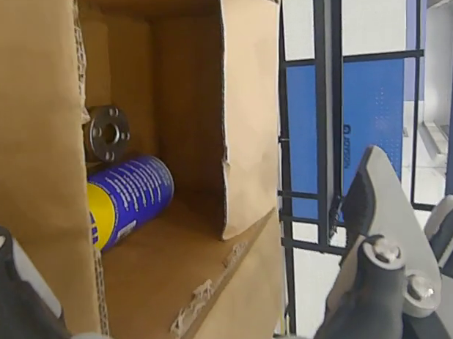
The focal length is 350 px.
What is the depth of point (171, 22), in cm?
43.9
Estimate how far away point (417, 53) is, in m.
2.543
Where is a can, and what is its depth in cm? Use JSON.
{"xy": [131, 192], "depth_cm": 30.9}
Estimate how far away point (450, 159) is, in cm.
101.6
